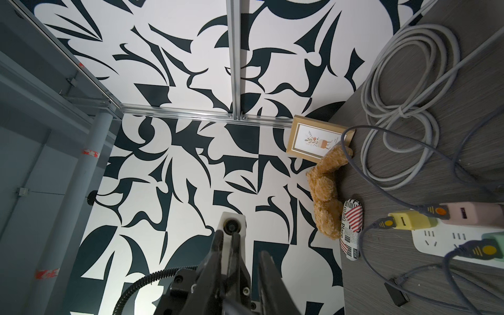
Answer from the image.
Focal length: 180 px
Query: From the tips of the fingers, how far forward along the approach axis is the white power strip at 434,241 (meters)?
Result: 0.141 m.
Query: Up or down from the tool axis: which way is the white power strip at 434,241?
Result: Down.
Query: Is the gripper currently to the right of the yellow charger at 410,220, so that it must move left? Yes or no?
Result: No.
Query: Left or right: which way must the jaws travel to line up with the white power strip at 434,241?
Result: Right.
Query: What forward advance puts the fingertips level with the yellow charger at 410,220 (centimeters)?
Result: 15.0 cm.
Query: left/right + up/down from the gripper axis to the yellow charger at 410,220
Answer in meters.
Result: 0.266 m right, 0.119 m down.
